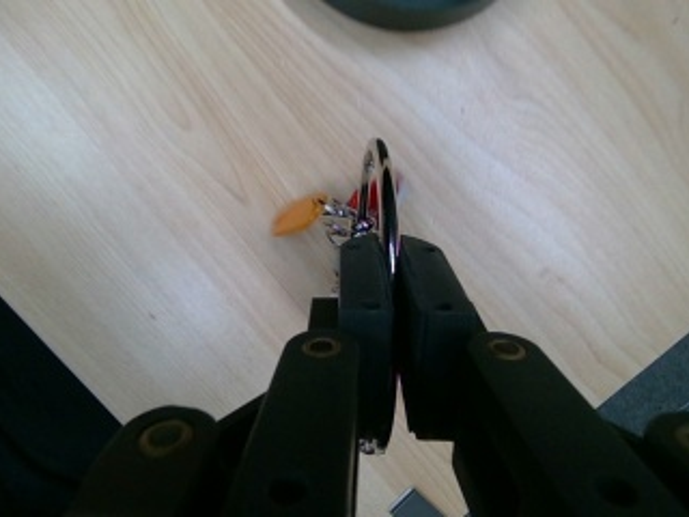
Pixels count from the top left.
**Would you say the spot at (461, 268) sits under 40 centimeters away from the camera? (yes/no)**
yes

**Would you say the spot at (448, 233) sits under 50 centimeters away from the camera? (yes/no)**
yes

**Would you say the spot at (166, 244) sits under 50 centimeters away from the camera? (yes/no)**
yes

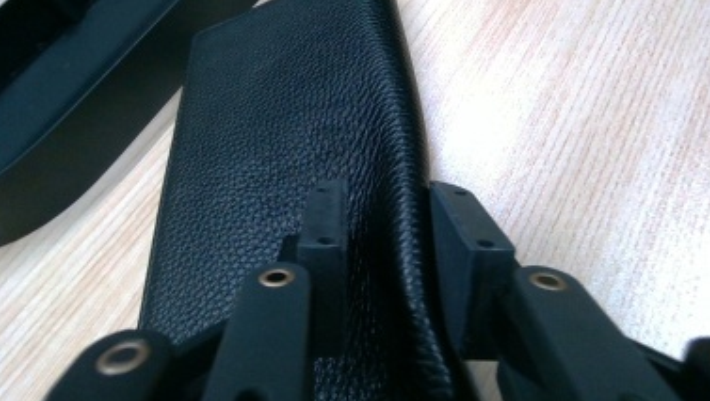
**Would you say the wallet at (277, 108) sits under 25 centimeters away from the camera? (yes/no)**
yes

**Would you say the spot at (351, 162) sits under 5 centimeters away from the camera? (yes/no)**
no

**Would you say the spot at (38, 153) sits under 10 centimeters away from the camera? (yes/no)**
no

